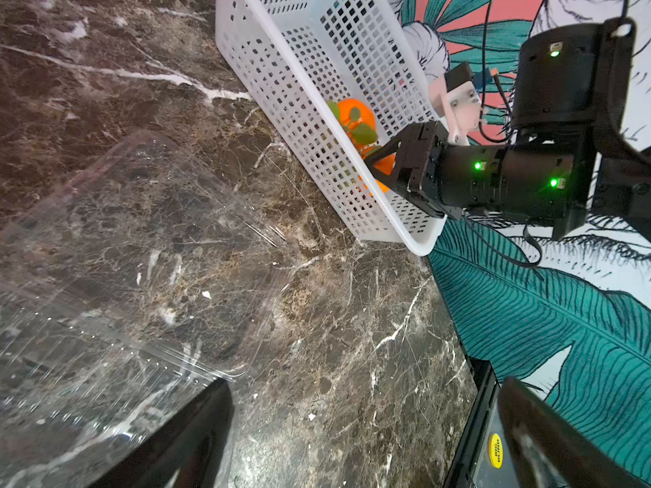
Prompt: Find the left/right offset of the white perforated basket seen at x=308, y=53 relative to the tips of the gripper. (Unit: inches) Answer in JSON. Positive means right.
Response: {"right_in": -3.0}

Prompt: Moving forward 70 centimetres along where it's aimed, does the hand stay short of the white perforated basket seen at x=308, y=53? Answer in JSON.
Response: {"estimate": false}

